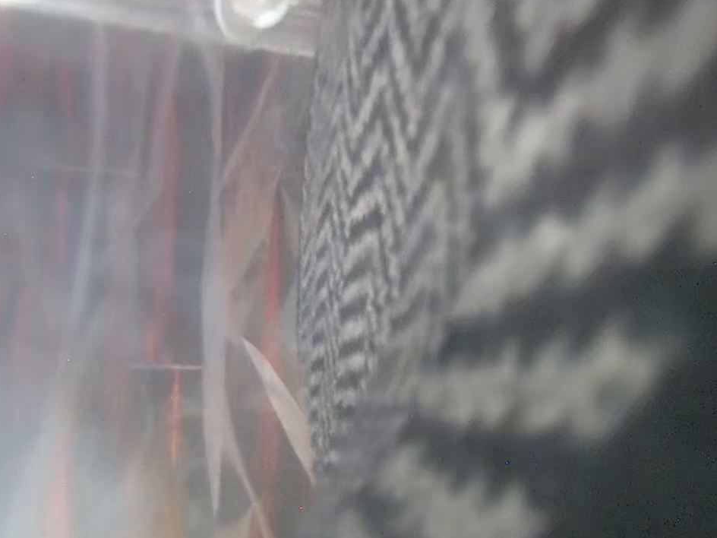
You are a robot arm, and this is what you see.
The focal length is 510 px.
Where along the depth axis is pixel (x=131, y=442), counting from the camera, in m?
About 0.606 m from the camera.
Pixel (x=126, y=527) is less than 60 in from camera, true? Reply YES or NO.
YES
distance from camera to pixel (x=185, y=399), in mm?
Approximately 634 mm.
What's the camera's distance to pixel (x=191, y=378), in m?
About 0.639 m from the camera.
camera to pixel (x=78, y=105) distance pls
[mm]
636 mm from the camera.
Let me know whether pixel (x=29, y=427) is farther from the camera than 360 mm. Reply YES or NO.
YES
